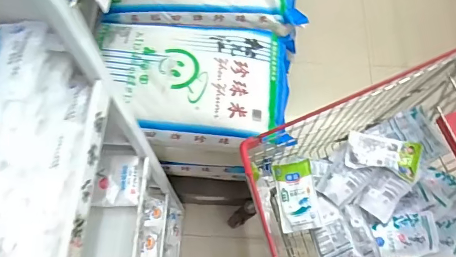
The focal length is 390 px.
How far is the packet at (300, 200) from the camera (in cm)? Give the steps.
Edge pixels: (290, 163), (303, 230)
True size ~ 19.0 cm
Size in the image = sqrt((303 - 290)**2 + (230 - 163)**2) = 68 px
Depth = focal length * true size / size in the image = 390 * 19.0 / 68 = 109.0 cm
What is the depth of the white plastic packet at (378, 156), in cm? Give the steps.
Edge pixels: (346, 150), (420, 163)
True size ~ 20.3 cm
Size in the image = sqrt((420 - 346)**2 + (163 - 150)**2) = 75 px
Depth = focal length * true size / size in the image = 390 * 20.3 / 75 = 105.6 cm
